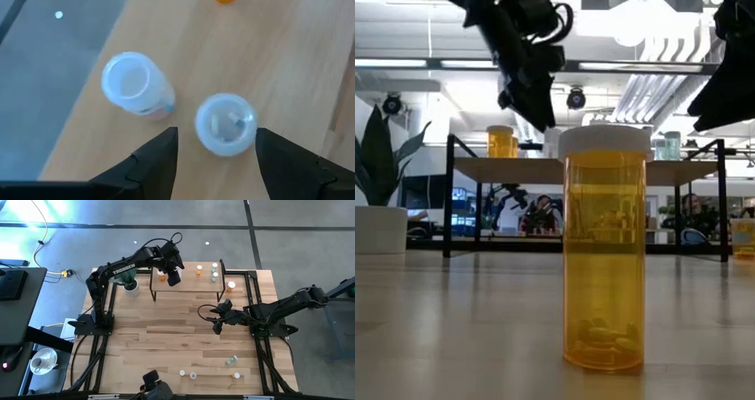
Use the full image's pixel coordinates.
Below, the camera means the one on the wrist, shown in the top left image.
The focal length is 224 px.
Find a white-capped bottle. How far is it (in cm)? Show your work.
Location: (225, 123)
Edge pixels: (225, 93), (225, 156)
Size in the image = 156 − 93 = 63 px
True size ≈ 4.7 cm
Distance = focal length × true size / size in the image = 224 × 4.7 / 63 = 16.7 cm
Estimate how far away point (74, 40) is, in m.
1.151
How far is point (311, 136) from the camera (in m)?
0.169
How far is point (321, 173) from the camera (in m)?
0.064
